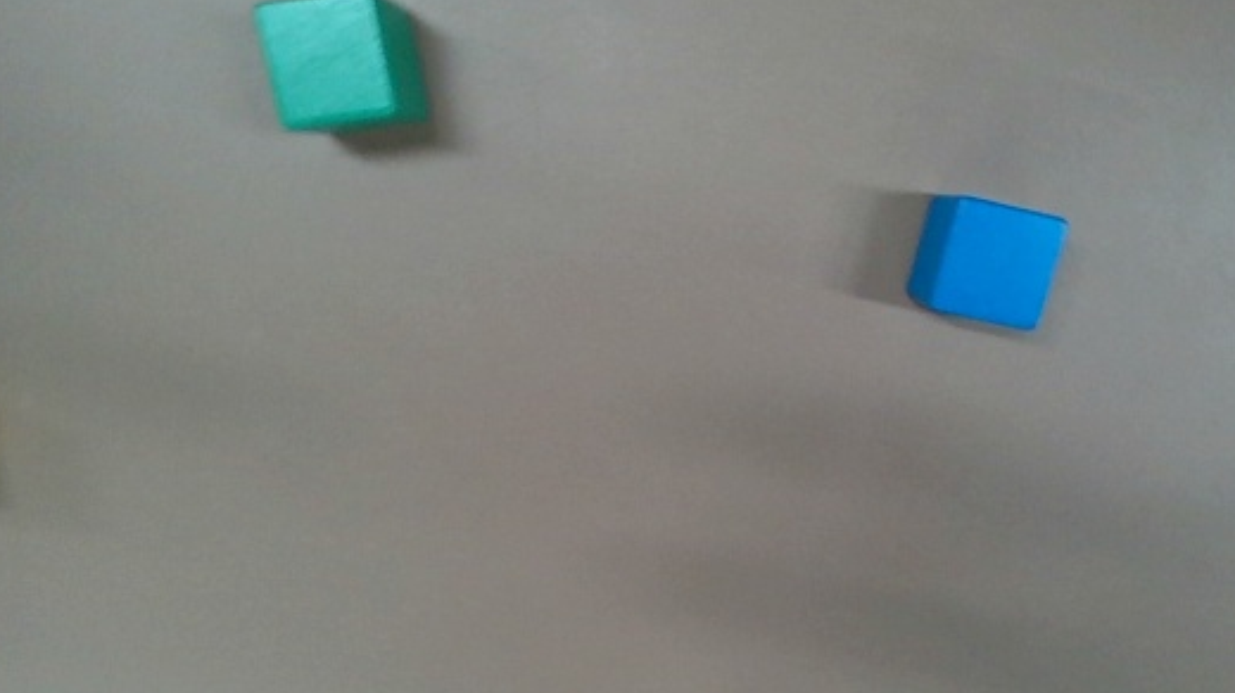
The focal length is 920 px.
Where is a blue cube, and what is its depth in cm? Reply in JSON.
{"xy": [989, 255], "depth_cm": 39.4}
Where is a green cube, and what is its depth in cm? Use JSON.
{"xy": [340, 48], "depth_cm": 36.8}
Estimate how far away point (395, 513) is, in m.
0.476
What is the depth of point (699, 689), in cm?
50.4
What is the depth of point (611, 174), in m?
0.430
